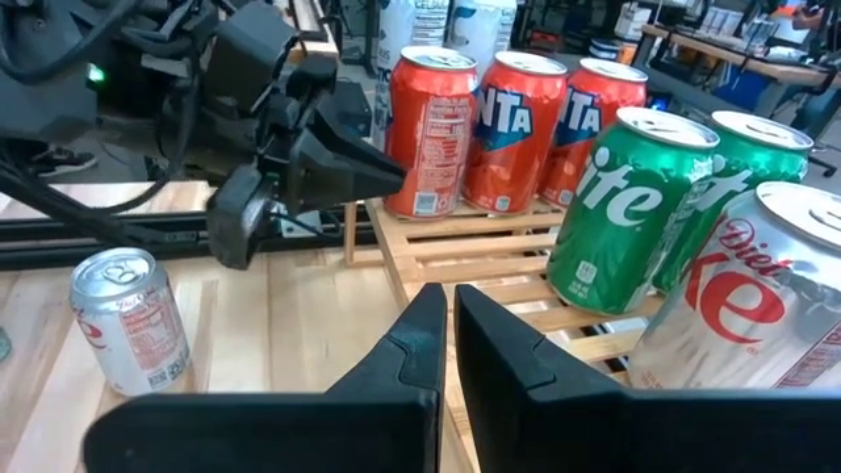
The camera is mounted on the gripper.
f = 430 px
**Would pushing the tall can at (x=434, y=80) to the right, as seen from the camera, move it toward the silver Diet Coke can at (x=743, y=333)?**
Yes

**If the picture were mirrored horizontally, on which side of the tall can at (x=434, y=80) would the silver Diet Coke can at (x=743, y=333) show up, right or left?**
Left

**Which vertical edge of the picture, left or right, is furthest from the Sprite can at (x=649, y=162)?**
Left

